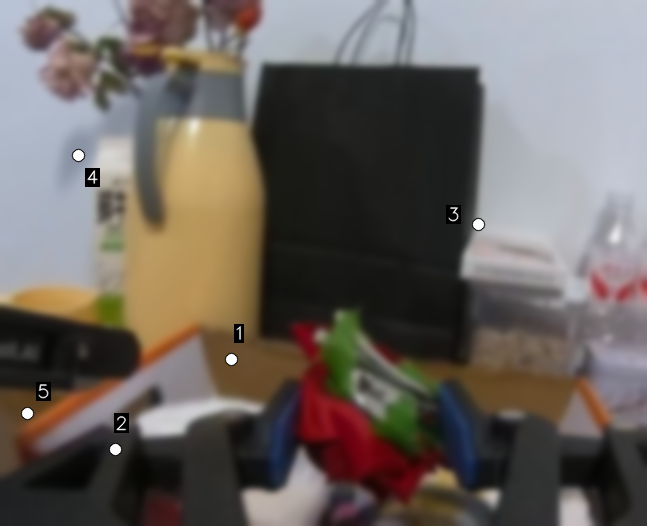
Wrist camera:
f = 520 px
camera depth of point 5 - 38.6cm
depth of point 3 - 60.1cm
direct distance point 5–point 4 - 55.1cm
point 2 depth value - 8.2cm
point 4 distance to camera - 81.2cm
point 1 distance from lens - 44.0cm
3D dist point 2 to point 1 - 36.4cm
